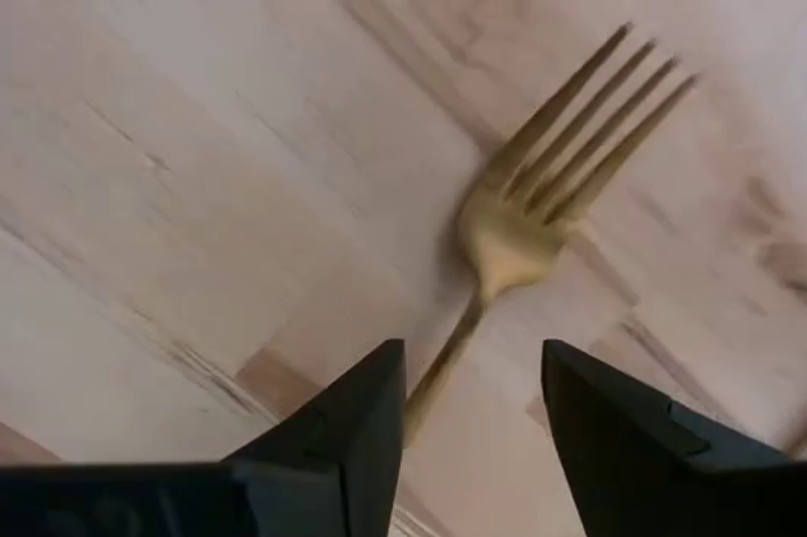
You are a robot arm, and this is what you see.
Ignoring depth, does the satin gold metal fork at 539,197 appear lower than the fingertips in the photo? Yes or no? no
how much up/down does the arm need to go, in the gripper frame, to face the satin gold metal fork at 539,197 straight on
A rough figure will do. up 30 mm
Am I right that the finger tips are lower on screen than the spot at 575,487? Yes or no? no
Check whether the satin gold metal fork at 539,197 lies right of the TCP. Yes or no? yes
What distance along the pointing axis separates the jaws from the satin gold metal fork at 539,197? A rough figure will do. ~25 mm
